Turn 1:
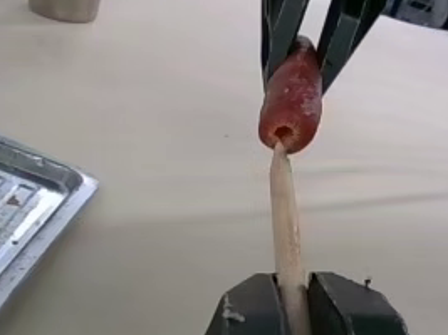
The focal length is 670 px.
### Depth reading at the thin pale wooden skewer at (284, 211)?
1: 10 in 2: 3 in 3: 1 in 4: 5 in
4

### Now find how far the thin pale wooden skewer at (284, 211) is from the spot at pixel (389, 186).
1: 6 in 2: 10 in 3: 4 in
2

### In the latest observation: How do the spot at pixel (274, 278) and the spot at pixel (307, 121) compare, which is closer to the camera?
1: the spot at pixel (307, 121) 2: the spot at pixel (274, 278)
2

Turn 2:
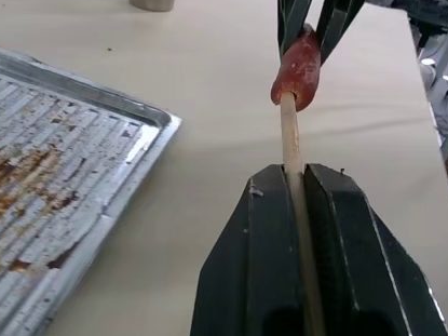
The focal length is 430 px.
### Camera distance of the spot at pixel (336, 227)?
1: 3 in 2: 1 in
1

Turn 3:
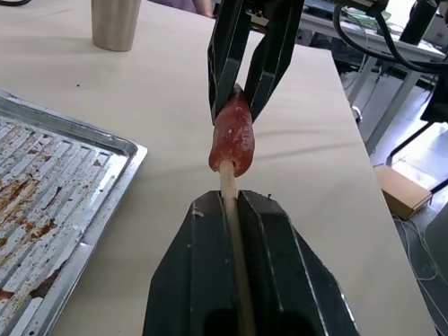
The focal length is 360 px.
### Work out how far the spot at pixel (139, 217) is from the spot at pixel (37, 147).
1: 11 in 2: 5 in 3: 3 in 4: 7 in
3

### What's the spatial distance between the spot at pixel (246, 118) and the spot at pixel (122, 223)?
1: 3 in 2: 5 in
1

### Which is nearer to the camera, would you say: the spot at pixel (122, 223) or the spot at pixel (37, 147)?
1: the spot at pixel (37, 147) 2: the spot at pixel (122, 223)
2

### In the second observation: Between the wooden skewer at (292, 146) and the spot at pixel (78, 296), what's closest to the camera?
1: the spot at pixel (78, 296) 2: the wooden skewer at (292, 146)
2

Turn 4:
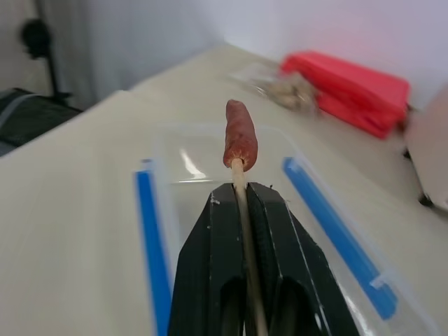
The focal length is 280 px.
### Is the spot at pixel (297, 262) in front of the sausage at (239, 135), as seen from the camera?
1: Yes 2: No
1

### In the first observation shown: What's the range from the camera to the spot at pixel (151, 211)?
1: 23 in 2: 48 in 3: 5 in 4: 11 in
4

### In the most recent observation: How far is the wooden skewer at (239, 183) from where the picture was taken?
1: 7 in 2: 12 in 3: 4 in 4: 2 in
3

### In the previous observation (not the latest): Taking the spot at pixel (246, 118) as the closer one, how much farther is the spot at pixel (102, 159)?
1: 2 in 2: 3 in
2

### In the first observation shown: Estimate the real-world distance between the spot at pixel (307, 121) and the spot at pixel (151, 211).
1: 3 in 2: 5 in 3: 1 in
2

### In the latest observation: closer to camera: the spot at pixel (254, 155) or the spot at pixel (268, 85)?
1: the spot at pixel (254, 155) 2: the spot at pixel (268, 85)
1

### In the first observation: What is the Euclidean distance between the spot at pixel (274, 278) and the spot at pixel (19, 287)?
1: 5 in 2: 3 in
1

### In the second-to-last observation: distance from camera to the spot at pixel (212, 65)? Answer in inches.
6 in

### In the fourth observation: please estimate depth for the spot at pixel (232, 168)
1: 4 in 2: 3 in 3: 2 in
1

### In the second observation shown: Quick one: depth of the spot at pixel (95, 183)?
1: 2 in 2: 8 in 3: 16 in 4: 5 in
2

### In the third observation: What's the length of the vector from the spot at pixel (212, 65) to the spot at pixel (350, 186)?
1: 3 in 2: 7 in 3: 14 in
2

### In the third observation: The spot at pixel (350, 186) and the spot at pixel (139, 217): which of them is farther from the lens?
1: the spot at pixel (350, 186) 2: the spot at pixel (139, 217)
1

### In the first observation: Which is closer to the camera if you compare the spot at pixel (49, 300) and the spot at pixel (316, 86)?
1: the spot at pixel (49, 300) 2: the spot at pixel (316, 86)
2

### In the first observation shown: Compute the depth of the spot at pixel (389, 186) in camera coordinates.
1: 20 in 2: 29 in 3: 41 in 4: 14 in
4

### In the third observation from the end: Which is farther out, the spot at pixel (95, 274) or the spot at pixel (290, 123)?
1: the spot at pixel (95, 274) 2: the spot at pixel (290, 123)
1

